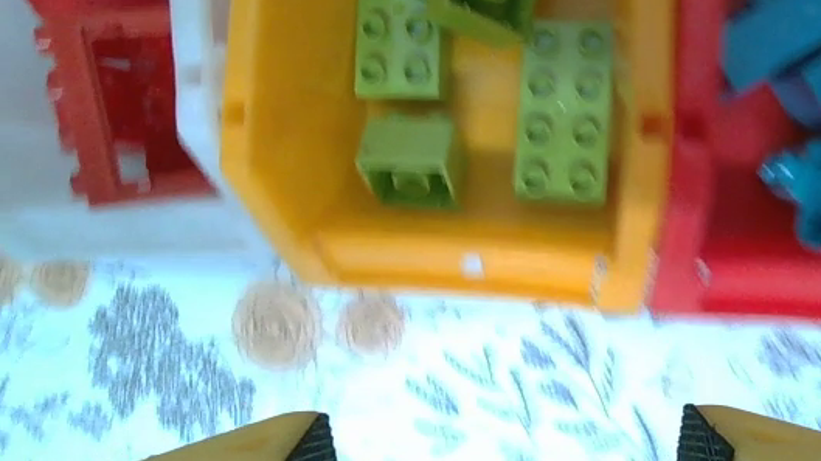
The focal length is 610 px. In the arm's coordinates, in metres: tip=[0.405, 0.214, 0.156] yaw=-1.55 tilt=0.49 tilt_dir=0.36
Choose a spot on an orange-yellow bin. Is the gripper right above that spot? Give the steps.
Orange-yellow bin: at (463, 253)
Going straight down, the gripper lands at: (567, 307)
Offset right in the picture ~ -0.030 m
Offset up in the picture ~ 0.024 m
Picture right, in the arm's axes = (cos(yaw), sin(yaw)) = (cos(-1.55), sin(-1.55)) = (0.021, -1.000)
Picture up, in the arm's axes = (-sin(yaw), cos(yaw)) = (1.000, 0.021)
Move = offset right * picture right + offset up * picture up = -0.030 * (0.021, -1.000) + 0.024 * (1.000, 0.021) = (0.023, 0.031) m
Goal = tip + move = (0.405, 0.214) + (0.023, 0.031) = (0.428, 0.245) m
Length of the move = sqrt(0.023**2 + 0.031**2) = 0.039 m
Lined up (within 0.02 m)? 0.039 >= 0.02, so no
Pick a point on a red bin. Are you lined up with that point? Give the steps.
Red bin: at (806, 284)
Going straight down, the gripper lands at: (567, 307)
Offset right in the picture ~ 0.073 m
Offset up in the picture ~ 0.013 m
Picture right, in the arm's axes = (cos(yaw), sin(yaw)) = (cos(-1.55), sin(-1.55)) = (0.021, -1.000)
Picture up, in the arm's axes = (-sin(yaw), cos(yaw)) = (1.000, 0.021)
Move = offset right * picture right + offset up * picture up = 0.073 * (0.021, -1.000) + 0.013 * (1.000, 0.021) = (0.015, -0.073) m
Goal = tip + move = (0.405, 0.214) + (0.015, -0.073) = (0.420, 0.141) m
Length of the move = sqrt(0.015**2 + (-0.073)**2) = 0.075 m
Lined up (within 0.02 m)? 0.075 >= 0.02, so no
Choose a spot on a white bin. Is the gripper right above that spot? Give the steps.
White bin: at (193, 67)
Going straight down, the gripper lands at: (567, 307)
Offset right in the picture ~ -0.097 m
Offset up in the picture ~ 0.079 m
Picture right, in the arm's axes = (cos(yaw), sin(yaw)) = (cos(-1.55), sin(-1.55)) = (0.021, -1.000)
Picture up, in the arm's axes = (-sin(yaw), cos(yaw)) = (1.000, 0.021)
Move = offset right * picture right + offset up * picture up = -0.097 * (0.021, -1.000) + 0.079 * (1.000, 0.021) = (0.077, 0.099) m
Goal = tip + move = (0.405, 0.214) + (0.077, 0.099) = (0.482, 0.313) m
Length of the move = sqrt(0.077**2 + 0.099**2) = 0.125 m
Lined up (within 0.02 m)? 0.125 >= 0.02, so no
